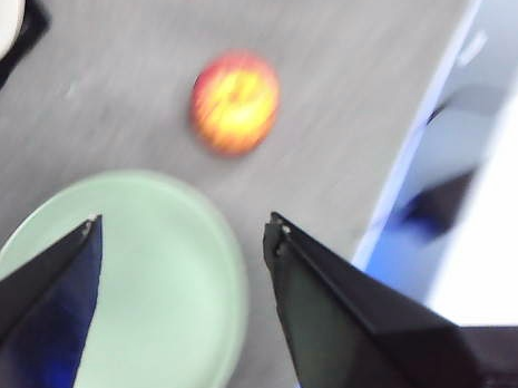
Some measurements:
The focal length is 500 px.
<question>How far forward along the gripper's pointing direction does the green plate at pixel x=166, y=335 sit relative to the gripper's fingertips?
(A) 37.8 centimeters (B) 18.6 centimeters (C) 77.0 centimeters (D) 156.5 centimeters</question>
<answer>B</answer>
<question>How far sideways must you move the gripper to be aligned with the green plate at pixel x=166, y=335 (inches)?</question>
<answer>Left by 0.6 inches.</answer>
